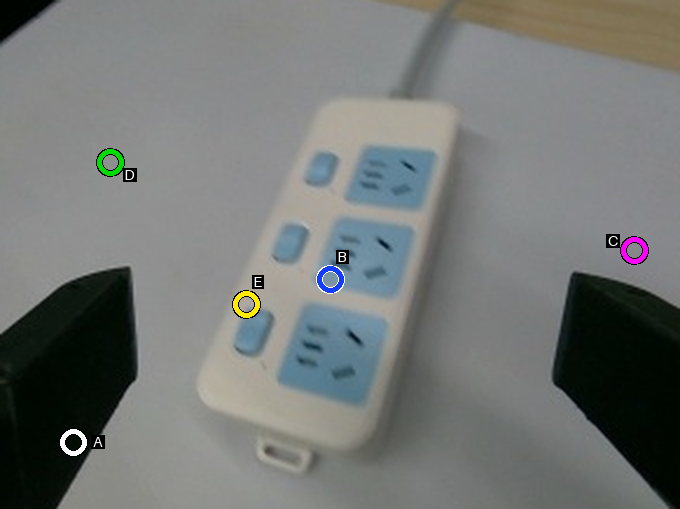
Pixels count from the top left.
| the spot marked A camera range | 0.070 metres |
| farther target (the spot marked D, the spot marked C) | the spot marked D |
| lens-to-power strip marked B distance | 0.204 metres |
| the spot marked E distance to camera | 0.205 metres |
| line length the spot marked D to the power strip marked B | 0.194 metres |
